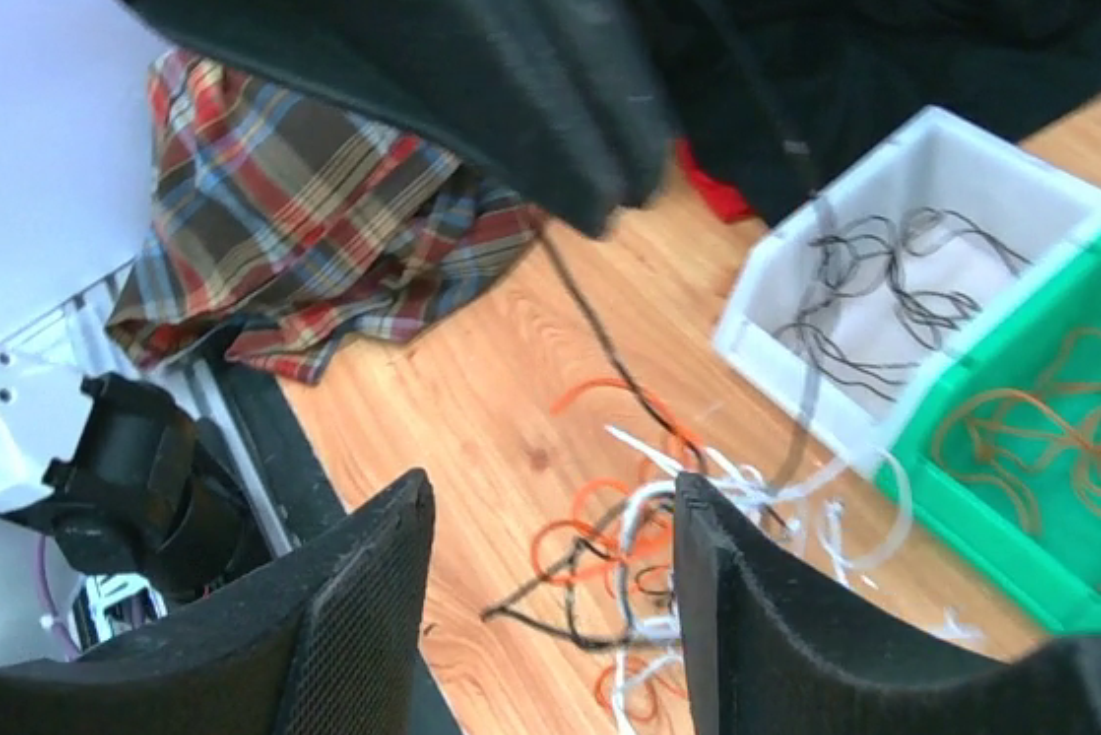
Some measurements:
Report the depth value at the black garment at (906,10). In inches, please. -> roughly 23.5 inches
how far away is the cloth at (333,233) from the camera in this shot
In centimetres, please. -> roughly 55.9 centimetres
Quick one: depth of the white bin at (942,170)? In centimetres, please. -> roughly 49.0 centimetres
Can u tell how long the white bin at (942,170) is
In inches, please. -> roughly 7.4 inches
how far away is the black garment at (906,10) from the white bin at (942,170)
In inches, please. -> roughly 7.0 inches
